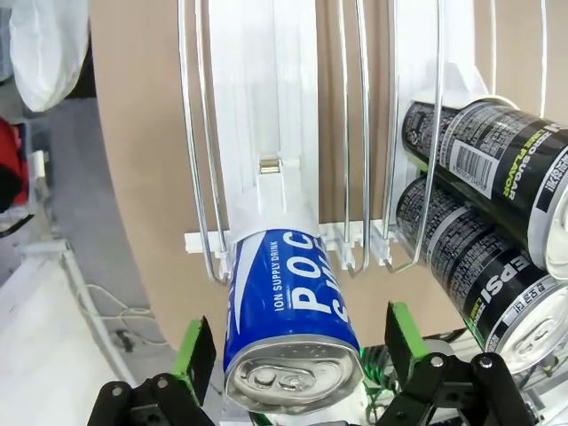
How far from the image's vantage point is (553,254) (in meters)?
0.085

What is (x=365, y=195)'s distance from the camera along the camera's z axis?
228mm

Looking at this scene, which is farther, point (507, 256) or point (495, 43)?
point (495, 43)

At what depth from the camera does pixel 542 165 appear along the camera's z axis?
83 mm

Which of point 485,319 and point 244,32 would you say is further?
point 244,32

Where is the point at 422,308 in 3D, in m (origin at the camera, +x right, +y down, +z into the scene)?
(0.135, 0.088, 0.288)

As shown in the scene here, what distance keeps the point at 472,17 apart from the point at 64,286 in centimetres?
163.8

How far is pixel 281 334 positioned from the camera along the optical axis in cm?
10.1

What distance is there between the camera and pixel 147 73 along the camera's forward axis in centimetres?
18.4

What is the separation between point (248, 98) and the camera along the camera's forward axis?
0.627 feet

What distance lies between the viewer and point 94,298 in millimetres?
1361

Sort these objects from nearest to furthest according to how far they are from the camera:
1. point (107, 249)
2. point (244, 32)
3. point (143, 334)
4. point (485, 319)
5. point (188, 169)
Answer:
point (485, 319) < point (244, 32) < point (188, 169) < point (107, 249) < point (143, 334)

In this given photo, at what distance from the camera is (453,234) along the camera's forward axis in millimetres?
155

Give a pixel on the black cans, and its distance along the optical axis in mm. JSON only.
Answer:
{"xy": [493, 163], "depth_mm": 108}

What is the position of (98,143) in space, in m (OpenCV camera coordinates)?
(-0.711, -0.287, 1.065)

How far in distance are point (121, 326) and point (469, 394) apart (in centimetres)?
169.5

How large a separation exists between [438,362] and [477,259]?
0.063 meters

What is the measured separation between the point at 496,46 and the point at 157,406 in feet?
0.966
